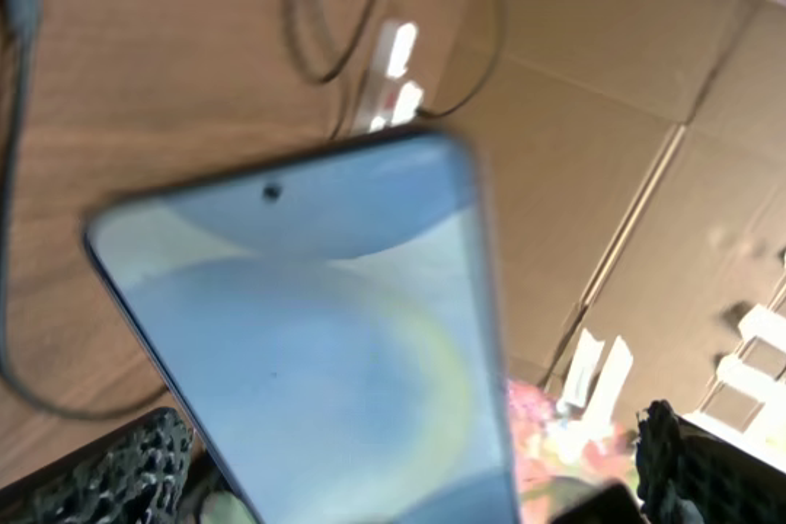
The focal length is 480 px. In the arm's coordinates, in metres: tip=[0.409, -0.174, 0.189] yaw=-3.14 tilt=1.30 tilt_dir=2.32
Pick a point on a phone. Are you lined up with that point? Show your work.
Phone: at (294, 271)
Spot straight below the gripper: (223, 345)
Gap right in the picture: about 0.019 m
Gap up in the picture: about 0.009 m
Picture right, in the arm's axes = (cos(yaw), sin(yaw)) = (cos(-3.14), sin(-3.14)) = (-1.000, -0.002)
Picture up, in the arm's axes = (-sin(yaw), cos(yaw)) = (0.002, -1.000)
Move = gap right * picture right + gap up * picture up = 0.019 * (-1.000, -0.002) + 0.009 * (0.002, -1.000) = (-0.019, -0.009) m
Goal = tip + move = (0.409, -0.174) + (-0.019, -0.009) = (0.390, -0.183) m
Length of the move = sqrt((-0.019)^2 + (-0.009)^2) = 0.021 m
Lined up (within 0.02 m)? 0.021 >= 0.02, so no
